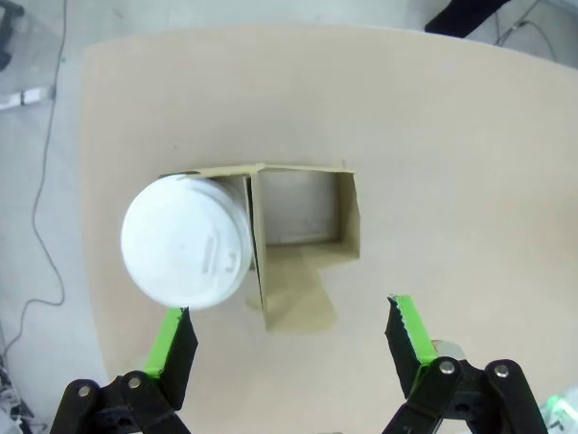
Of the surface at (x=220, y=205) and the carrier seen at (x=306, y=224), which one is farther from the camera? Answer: The carrier seen at (x=306, y=224)
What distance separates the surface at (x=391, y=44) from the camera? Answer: 15.4 in
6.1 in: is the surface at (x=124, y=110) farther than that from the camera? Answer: Yes
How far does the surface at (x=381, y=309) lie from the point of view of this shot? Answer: 16.5 in
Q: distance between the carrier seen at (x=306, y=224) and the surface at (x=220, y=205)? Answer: 7.6 in
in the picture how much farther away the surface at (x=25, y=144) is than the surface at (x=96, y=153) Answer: 30.4 in
